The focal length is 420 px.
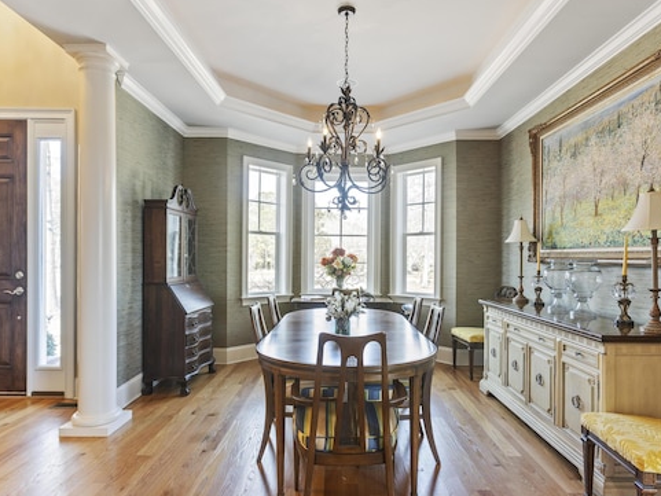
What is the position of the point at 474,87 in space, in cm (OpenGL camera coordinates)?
(140, 155, -410)

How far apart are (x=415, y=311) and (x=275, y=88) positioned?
2.93 meters

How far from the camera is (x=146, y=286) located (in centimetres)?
411

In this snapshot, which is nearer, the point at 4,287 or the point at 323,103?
the point at 4,287

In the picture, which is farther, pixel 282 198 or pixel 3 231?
pixel 282 198

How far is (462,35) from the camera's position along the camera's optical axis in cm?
354

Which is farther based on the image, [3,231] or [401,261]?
[401,261]

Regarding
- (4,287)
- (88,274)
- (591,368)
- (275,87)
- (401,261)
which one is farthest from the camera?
(401,261)

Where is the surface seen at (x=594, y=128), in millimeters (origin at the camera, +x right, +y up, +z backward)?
(2029, 916, -3231)

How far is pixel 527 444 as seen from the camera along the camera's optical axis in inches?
114

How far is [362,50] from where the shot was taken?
12.6 feet

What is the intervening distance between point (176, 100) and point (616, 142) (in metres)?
3.91

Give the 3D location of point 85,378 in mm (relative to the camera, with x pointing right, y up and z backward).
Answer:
(-1829, -980, -3137)

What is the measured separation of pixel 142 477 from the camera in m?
2.47

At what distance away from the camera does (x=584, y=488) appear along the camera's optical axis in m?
2.27

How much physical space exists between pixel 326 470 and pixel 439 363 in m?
2.94

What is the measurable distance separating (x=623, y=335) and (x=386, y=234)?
3.75m

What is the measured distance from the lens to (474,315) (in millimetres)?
5032

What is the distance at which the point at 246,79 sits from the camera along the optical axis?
4522 mm

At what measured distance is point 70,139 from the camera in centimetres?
391

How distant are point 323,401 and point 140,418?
194cm

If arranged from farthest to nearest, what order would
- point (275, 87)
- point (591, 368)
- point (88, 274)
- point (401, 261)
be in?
point (401, 261) > point (275, 87) > point (88, 274) > point (591, 368)

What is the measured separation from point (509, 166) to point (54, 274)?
486 centimetres
